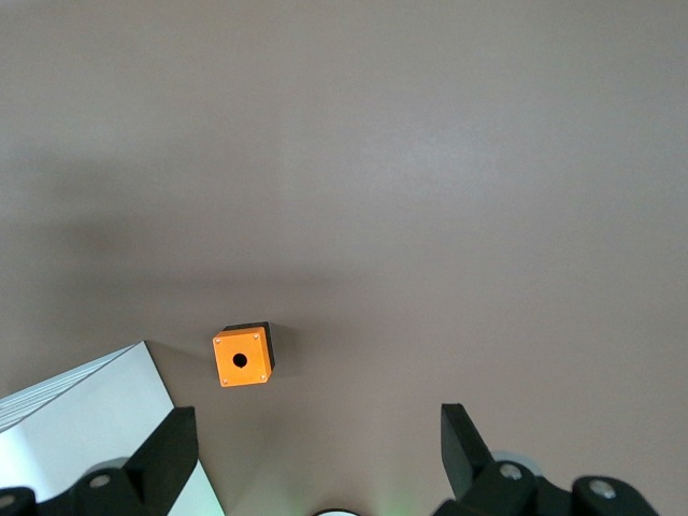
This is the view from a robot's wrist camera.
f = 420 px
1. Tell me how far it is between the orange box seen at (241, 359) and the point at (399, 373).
25.5 centimetres
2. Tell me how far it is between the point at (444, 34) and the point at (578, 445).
69.3 centimetres
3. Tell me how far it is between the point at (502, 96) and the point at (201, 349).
62.1 centimetres
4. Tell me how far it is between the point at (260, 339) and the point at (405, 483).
36.4 centimetres
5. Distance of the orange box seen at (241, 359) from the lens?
63.2 centimetres
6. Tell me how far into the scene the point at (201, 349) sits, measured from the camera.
69.1 centimetres
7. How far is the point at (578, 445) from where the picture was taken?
69.1 centimetres
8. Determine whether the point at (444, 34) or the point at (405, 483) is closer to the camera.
the point at (444, 34)
